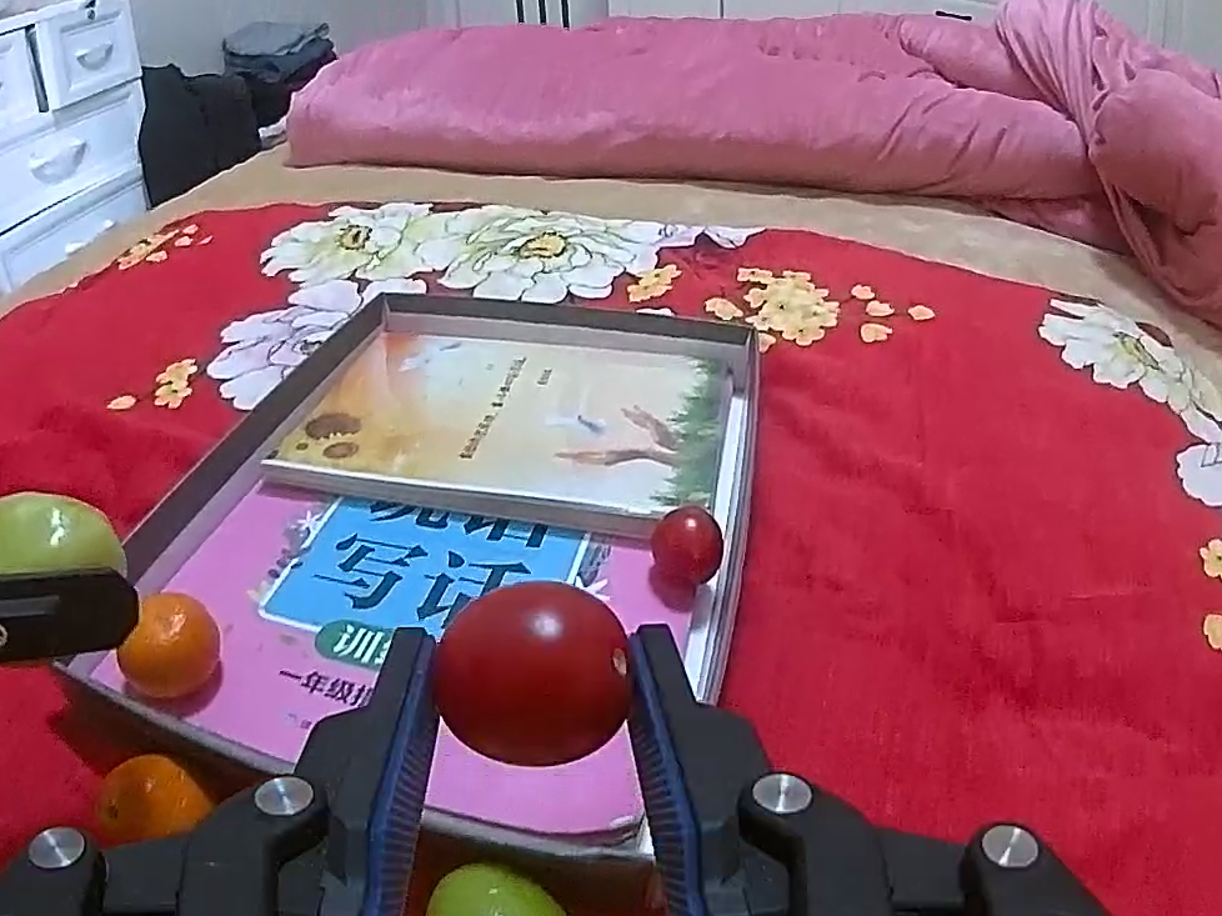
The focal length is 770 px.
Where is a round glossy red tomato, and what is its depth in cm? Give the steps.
Location: (534, 661)
Edges: (432, 674), (627, 674)
Size in pixels = 627 − 432 = 195 px
Physical size ≈ 2.9 cm
Distance from the camera = focal length × physical size / size in pixels = 770 × 2.9 / 195 = 11.5 cm
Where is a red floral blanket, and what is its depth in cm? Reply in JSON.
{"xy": [1033, 582], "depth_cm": 25.9}
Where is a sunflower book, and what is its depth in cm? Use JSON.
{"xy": [582, 436], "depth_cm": 35.8}
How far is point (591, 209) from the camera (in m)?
0.66
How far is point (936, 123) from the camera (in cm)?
63.1
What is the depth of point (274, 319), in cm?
48.5
